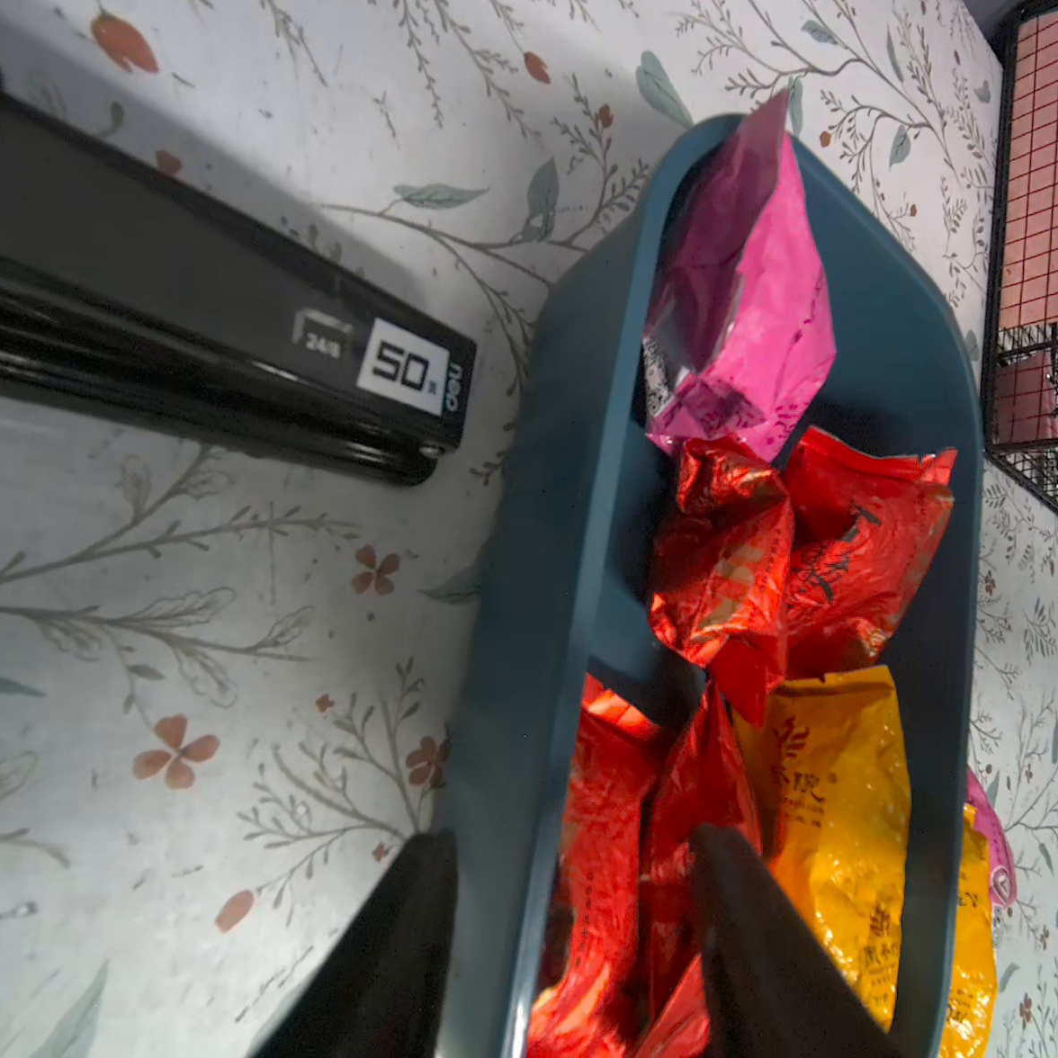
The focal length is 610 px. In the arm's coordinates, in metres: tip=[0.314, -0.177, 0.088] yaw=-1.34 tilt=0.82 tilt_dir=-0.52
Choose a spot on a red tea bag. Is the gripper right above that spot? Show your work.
Red tea bag: pixel (721, 550)
Spot straight below the gripper: (531, 839)
Error right in the image ≈ 0.076 m
Error up in the image ≈ 0.049 m
Image right, in the arm's axes = (cos(yaw), sin(yaw)) = (cos(-1.34), sin(-1.34)) = (0.229, -0.973)
Image up, in the arm's axes = (-sin(yaw), cos(yaw)) = (0.973, 0.229)
Move = error right * image right + error up * image up = 0.076 * (0.229, -0.973) + 0.049 * (0.973, 0.229) = (0.065, -0.063) m
New position = tip + move = (0.314, -0.177) + (0.065, -0.063) = (0.379, -0.240) m
Length of the move = sqrt(0.065^2 + (-0.063)^2) = 0.091 m
Lined up (within 0.02 m)? 0.091 >= 0.02, so no
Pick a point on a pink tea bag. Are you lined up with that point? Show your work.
Pink tea bag: pixel (739, 347)
Spot straight below the gripper: (531, 839)
Error right in the image ≈ 0.044 m
Error up in the image ≈ 0.086 m
Image right, in the arm's axes = (cos(yaw), sin(yaw)) = (cos(-1.34), sin(-1.34)) = (0.229, -0.973)
Image up, in the arm's axes = (-sin(yaw), cos(yaw)) = (0.973, 0.229)
Move = error right * image right + error up * image up = 0.044 * (0.229, -0.973) + 0.086 * (0.973, 0.229) = (0.094, -0.023) m
New position = tip + move = (0.314, -0.177) + (0.094, -0.023) = (0.408, -0.200) m
Length of the move = sqrt(0.094^2 + (-0.023)^2) = 0.097 m
Lined up (within 0.02 m)? 0.097 >= 0.02, so no
